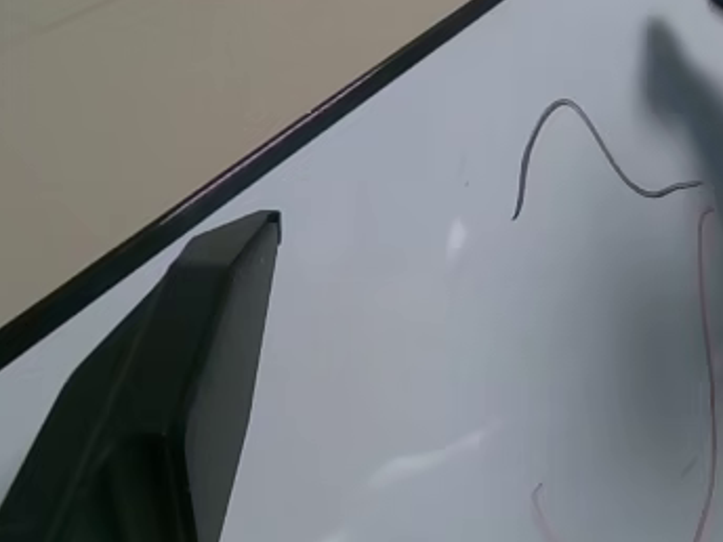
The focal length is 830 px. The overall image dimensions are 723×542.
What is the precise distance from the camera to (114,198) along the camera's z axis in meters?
0.30

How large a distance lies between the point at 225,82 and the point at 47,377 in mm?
235

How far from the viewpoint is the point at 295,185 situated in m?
0.15

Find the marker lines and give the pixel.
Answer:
(711,383)

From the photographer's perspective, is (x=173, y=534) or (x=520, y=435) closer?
(x=173, y=534)

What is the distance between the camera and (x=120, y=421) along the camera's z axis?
0.267 ft

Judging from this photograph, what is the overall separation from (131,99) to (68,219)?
6.2 cm

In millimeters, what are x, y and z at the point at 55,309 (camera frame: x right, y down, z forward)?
(-44, 5, 126)

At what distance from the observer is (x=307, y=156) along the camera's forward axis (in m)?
0.15

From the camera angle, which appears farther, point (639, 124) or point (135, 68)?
point (135, 68)

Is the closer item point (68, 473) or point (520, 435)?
point (68, 473)

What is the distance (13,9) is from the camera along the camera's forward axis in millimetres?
351

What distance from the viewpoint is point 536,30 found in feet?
0.64

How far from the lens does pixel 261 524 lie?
14.2 centimetres

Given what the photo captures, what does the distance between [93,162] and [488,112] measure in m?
0.18

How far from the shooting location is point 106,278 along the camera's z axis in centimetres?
13.0

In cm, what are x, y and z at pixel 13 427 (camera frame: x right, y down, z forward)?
(-4.7, 2.1, 12.1)

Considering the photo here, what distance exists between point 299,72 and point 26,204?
0.389 ft
